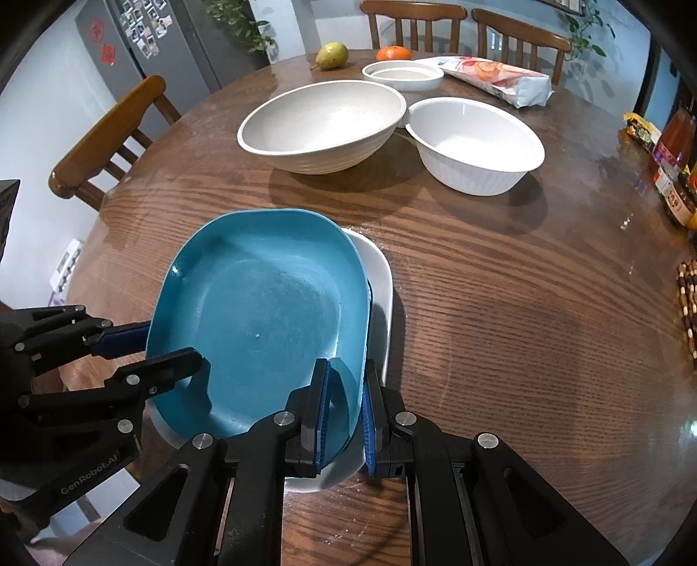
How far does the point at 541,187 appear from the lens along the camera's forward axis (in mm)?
187

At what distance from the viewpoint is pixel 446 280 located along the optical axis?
16.3cm

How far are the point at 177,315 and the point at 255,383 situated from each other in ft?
0.23

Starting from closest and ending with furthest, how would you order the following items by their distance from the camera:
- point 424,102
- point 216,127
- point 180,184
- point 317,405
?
point 317,405, point 424,102, point 180,184, point 216,127

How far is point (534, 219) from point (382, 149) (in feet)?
0.50

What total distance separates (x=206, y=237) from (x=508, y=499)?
18.7 cm

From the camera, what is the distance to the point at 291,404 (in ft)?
0.28

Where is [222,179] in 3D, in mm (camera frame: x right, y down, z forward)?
(-134, -129, 249)

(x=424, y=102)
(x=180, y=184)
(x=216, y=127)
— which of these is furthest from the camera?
(x=216, y=127)

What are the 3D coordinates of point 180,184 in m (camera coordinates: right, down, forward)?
(-0.205, -0.141, 0.265)

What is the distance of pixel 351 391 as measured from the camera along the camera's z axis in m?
0.11

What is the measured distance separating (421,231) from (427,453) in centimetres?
15.2

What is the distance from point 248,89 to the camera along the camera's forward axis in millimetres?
390

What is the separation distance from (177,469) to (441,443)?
0.245 feet

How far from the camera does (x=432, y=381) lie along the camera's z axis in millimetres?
139

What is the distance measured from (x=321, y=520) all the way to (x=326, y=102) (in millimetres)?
342

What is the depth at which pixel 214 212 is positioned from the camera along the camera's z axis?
22.5 cm

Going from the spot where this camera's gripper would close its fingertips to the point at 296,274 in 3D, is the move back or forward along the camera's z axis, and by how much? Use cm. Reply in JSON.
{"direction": "forward", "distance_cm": 2.0}

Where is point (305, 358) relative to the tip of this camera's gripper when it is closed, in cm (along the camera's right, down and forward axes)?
(-2.2, -0.6, 0.4)

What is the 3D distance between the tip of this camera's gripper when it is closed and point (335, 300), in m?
0.04

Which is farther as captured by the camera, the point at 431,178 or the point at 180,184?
the point at 180,184

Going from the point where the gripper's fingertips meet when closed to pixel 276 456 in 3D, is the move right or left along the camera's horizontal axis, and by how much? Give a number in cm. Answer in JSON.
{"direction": "left", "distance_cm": 2.0}

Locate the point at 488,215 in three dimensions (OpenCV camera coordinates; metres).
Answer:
(0.111, -0.064, 0.180)

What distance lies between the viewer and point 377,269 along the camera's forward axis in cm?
14.3

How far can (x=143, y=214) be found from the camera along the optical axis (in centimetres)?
25.7

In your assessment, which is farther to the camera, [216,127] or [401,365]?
[216,127]

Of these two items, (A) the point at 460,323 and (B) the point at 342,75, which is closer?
(A) the point at 460,323
